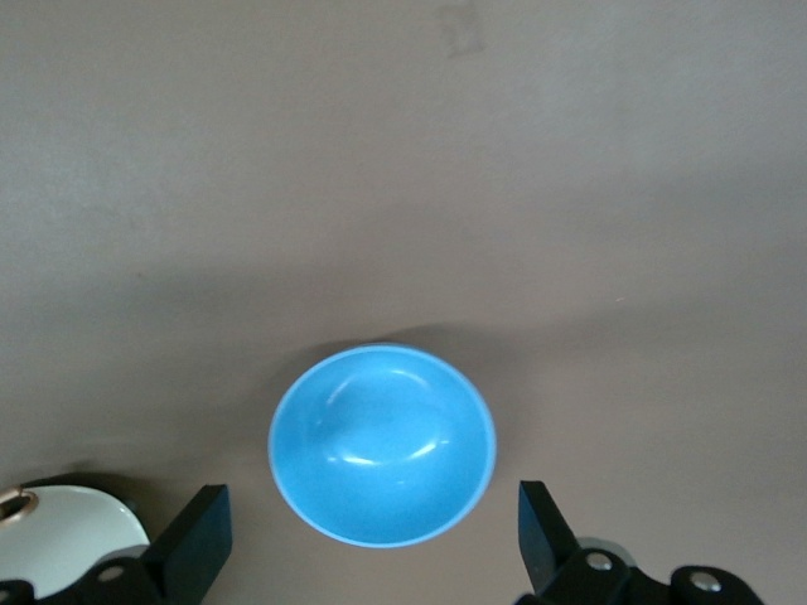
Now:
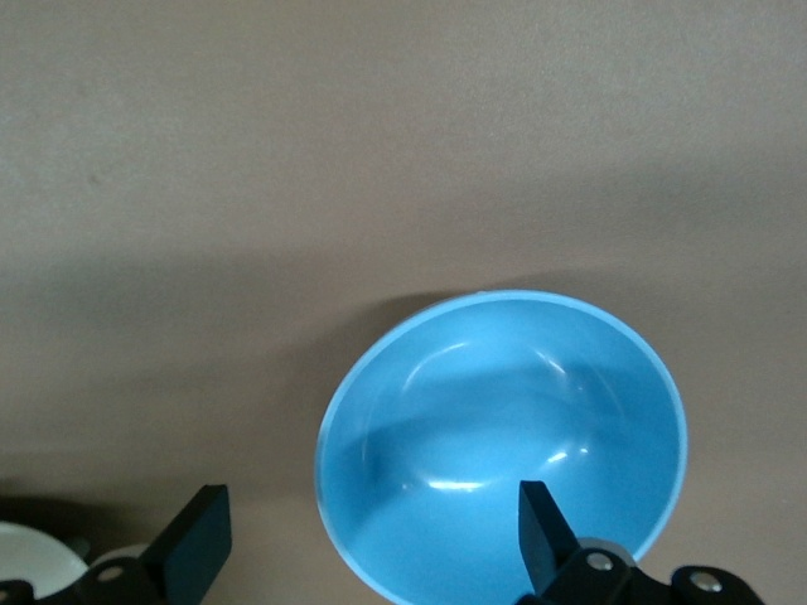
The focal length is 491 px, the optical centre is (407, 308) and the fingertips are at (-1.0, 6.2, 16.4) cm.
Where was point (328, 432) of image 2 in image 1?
[278, 420]
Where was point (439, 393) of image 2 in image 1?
[355, 400]
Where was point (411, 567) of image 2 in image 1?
[333, 511]
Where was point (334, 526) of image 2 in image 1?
[284, 483]
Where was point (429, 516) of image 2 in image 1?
[348, 481]
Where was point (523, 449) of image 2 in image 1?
[408, 439]
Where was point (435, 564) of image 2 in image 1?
[349, 510]
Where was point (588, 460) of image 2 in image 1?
[448, 448]
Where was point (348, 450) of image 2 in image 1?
[292, 432]
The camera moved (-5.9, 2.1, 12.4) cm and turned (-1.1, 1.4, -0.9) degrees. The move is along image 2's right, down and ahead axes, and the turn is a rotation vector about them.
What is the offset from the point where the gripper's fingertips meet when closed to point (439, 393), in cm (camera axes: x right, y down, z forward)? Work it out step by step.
Match in image 1: (355, 400)
Lens distortion: small
Without the rotation = (355, 400) rotated by (1.1, -1.4, 0.9) degrees = (342, 390)
Disparity in x = 342 − 439 = -97 px
Pixels from centre = 342 − 407 = -65 px
Depth = (focal length × move right − pixels from centre × move ahead) ÷ disparity = (491 × (-5.9) − (-65) × 12.4) ÷ (-97) = (-2896.9 − (-806)) ÷ (-97) = -2090.9 ÷ (-97) = 21.6 cm
Right of the camera = (x − centre x) × depth ÷ focal length = (439 − 407) × 21.6 ÷ 491 = 1.4 cm
Down from the camera = (y − centre y) × depth ÷ focal length = (393 − 308) × 21.6 ÷ 491 = 3.7 cm
Offset = (right, down, depth) − fingertips = (1.4, 3.7, 21.6) − (-1.0, 6.2, 16.4) = (2.4, -2.5, 5.2) cm
Between the fingers? no
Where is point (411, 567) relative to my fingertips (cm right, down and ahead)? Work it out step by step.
Match in image 1: (333, 511)
Lens distortion: small
Without the rotation = (333, 511) rotated by (1.1, -1.4, 0.9) degrees = (318, 500)
Disparity in x = 318 − 411 = -93 px
Pixels from centre = 318 − 407 = -89 px
Depth = (focal length × move right − pixels from centre × move ahead) ÷ disparity = (491 × (-5.9) − (-89) × 12.4) ÷ (-93) = (-2896.9 − (-1103.6)) ÷ (-93) = -1793.3 ÷ (-93) = 19.3 cm
Right of the camera ≈ 0.2 cm
Down from the camera ≈ 10.3 cm
Offset = (right, down, depth) − fingertips = (0.2, 10.3, 19.3) − (-1.0, 6.2, 16.4) = (1.2, 4.1, 2.9) cm
Between the fingers? no
